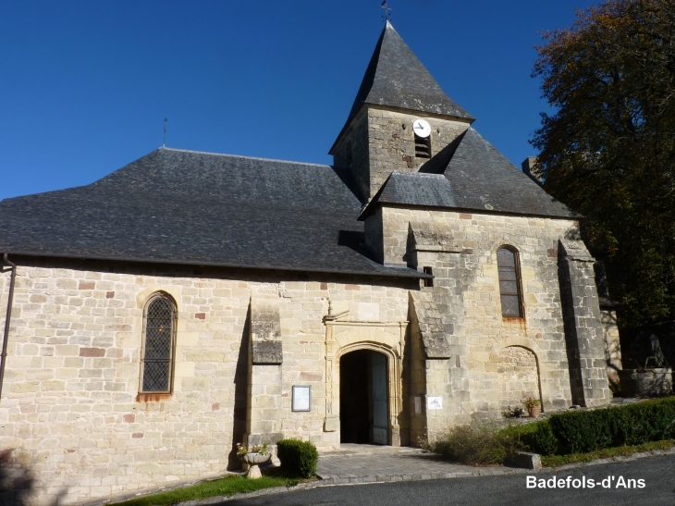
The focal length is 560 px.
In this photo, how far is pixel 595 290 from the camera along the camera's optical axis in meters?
13.8

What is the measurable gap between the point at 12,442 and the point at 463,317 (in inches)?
358

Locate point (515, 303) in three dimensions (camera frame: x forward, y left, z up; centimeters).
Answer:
(1358, -432, -123)

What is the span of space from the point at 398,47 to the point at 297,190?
882 centimetres

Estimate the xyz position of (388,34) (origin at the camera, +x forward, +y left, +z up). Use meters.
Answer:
(22.11, -2.03, 8.62)

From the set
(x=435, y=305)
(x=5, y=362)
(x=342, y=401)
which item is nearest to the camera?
(x=5, y=362)

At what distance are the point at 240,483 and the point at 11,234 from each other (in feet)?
20.6

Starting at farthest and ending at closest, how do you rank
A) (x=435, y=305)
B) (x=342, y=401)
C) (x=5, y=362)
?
(x=342, y=401), (x=435, y=305), (x=5, y=362)

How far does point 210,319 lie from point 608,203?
43.2 feet

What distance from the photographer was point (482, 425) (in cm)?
1109

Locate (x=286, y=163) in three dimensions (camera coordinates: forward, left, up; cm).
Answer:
(1775, 163, 284)

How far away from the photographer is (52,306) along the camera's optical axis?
10.2 m

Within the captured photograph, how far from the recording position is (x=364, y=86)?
67.5 ft

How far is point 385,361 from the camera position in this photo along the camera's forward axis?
12344mm

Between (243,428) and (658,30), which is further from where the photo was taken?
(658,30)

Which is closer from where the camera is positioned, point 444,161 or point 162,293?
point 162,293

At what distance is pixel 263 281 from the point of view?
38.0 ft

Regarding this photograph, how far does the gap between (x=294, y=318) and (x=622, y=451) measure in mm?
6318

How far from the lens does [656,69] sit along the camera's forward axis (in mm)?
15289

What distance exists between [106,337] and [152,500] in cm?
333

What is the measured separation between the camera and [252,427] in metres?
10.2

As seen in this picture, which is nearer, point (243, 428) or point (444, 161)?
point (243, 428)

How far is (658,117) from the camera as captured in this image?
49.8 ft
